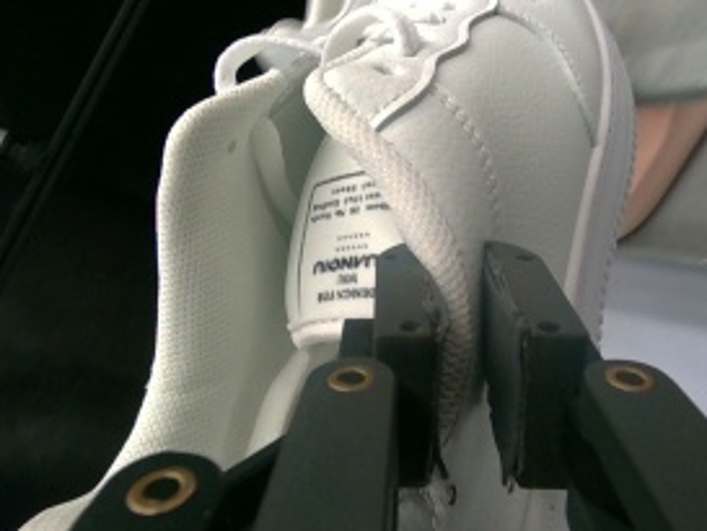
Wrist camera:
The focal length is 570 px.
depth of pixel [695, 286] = 35.0cm
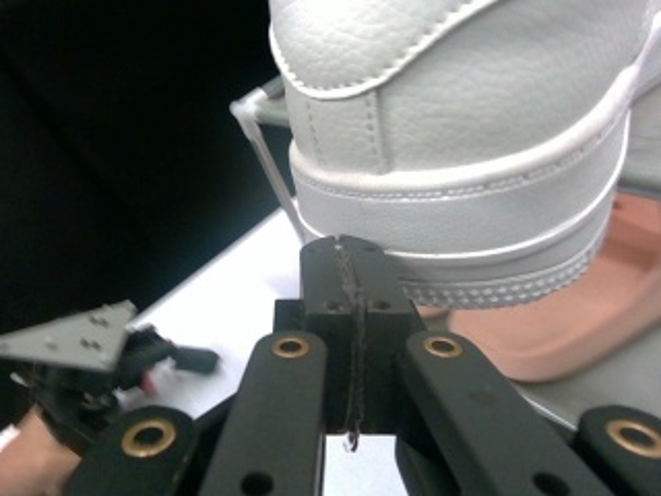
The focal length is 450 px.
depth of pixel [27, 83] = 94.6cm
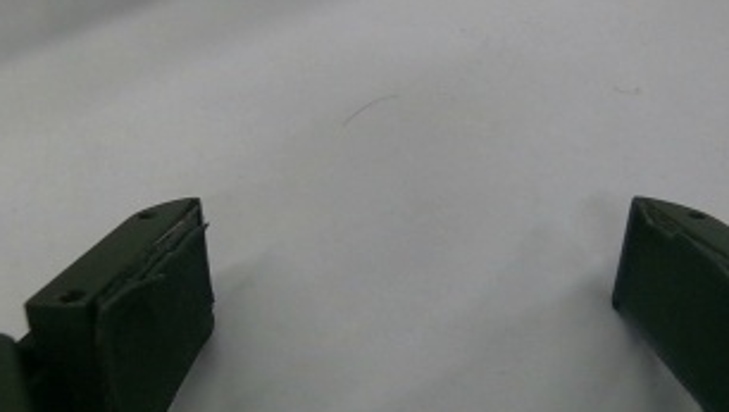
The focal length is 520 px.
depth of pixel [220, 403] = 9.8cm
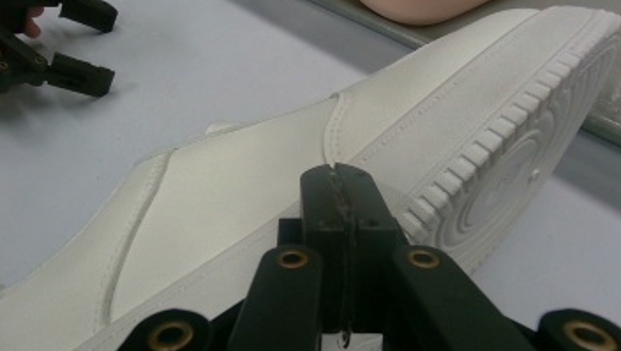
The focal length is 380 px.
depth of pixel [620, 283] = 18.2cm
